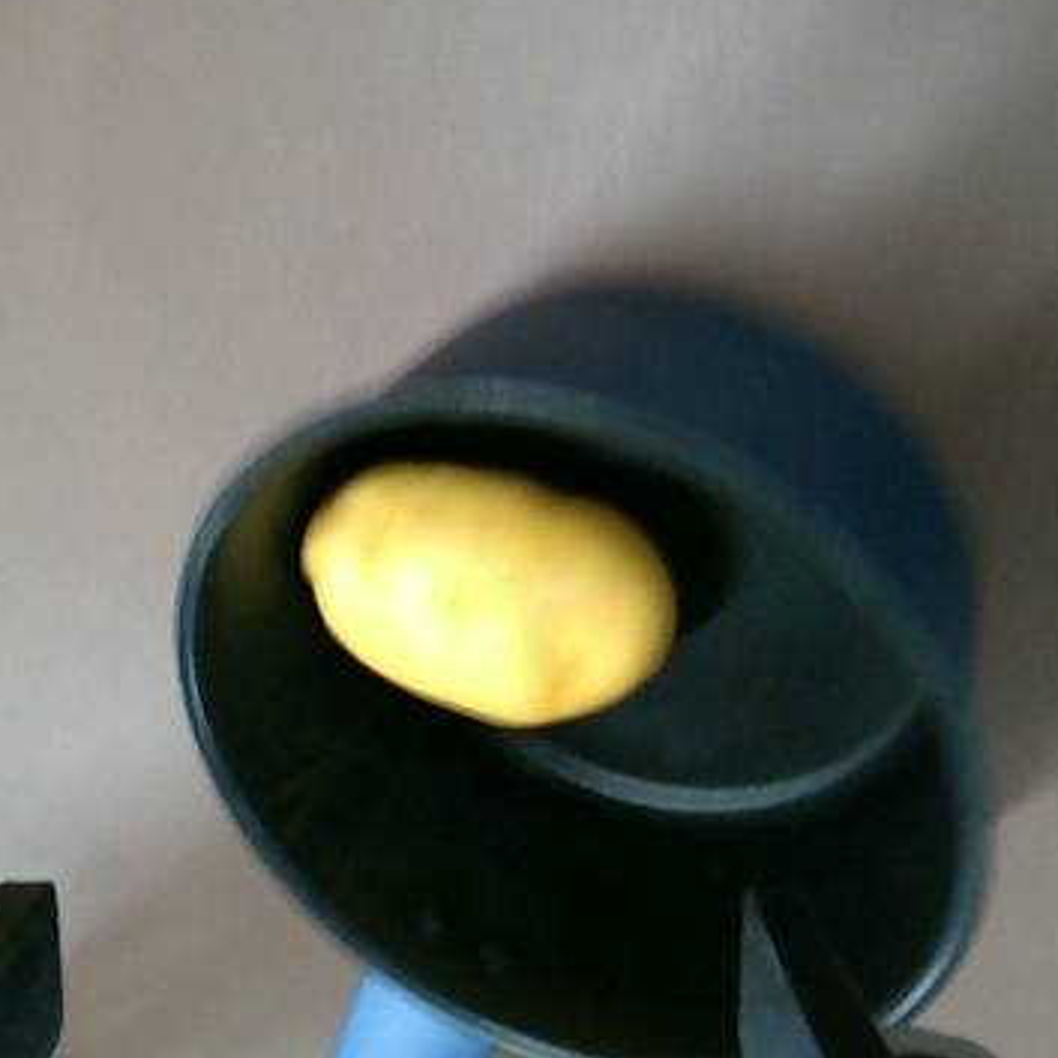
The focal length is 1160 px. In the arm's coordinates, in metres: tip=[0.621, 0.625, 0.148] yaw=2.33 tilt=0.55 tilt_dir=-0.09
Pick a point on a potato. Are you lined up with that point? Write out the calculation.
Potato: pixel (487, 594)
Spot straight below the gripper: (607, 610)
Gap right in the image ≈ -0.021 m
Gap up in the image ≈ 0.004 m
Image right, in the arm's axes = (cos(yaw), sin(yaw)) = (cos(2.33), sin(2.33)) = (-0.688, 0.725)
Image up, in the arm's axes = (-sin(yaw), cos(yaw)) = (-0.725, -0.688)
Move = gap right · image right + gap up · image up = -0.021 · (-0.688, 0.725) + 0.004 · (-0.725, -0.688) = (0.012, -0.018) m
Goal = tip + move = (0.621, 0.625) + (0.012, -0.018) = (0.633, 0.607) m
Distance to move = √(0.012² + (-0.018)²) = 0.022 m
Lined up (within 0.02 m)? 0.022 ≥ 0.02, so no
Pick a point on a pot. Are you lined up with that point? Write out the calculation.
Pot: pixel (870, 517)
Spot straight below the gripper: (607, 610)
Gap right in the image ≈ 0.047 m
Gap up in the image ≈ 0.031 m
Image right, in the arm's axes = (cos(yaw), sin(yaw)) = (cos(2.33), sin(2.33)) = (-0.688, 0.725)
Image up, in the arm's axes = (-sin(yaw), cos(yaw)) = (-0.725, -0.688)
Move = gap right · image right + gap up · image up = 0.047 · (-0.688, 0.725) + 0.031 · (-0.725, -0.688) = (-0.055, 0.013) m
Goal = tip + move = (0.621, 0.625) + (-0.055, 0.013) = (0.566, 0.638) m
Distance to move = √((-0.055)² + 0.013²) = 0.057 m
Lined up (within 0.02 m)? 0.057 ≥ 0.02, so no
